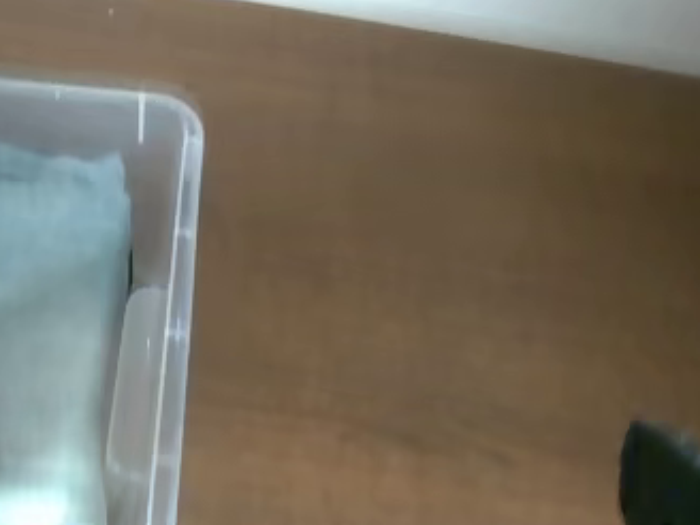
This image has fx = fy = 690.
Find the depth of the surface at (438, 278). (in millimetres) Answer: 498
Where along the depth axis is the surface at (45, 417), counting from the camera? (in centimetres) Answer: 27.3
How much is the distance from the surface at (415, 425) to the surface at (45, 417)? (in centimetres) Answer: 22.5
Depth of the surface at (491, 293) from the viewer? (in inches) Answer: 19.8
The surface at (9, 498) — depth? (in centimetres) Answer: 25.3
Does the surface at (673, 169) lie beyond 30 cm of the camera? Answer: Yes
